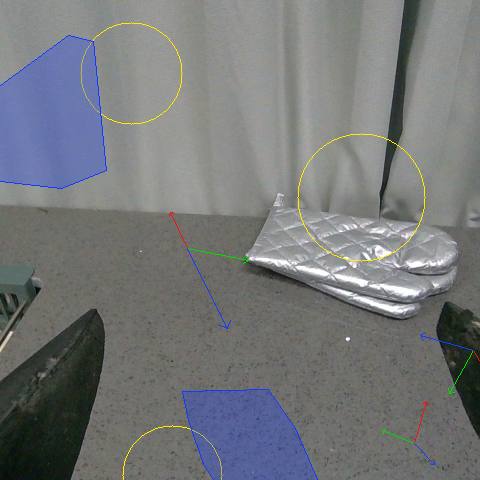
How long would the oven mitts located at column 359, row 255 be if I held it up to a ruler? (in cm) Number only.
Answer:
25.5
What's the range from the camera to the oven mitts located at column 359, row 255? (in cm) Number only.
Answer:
50.9
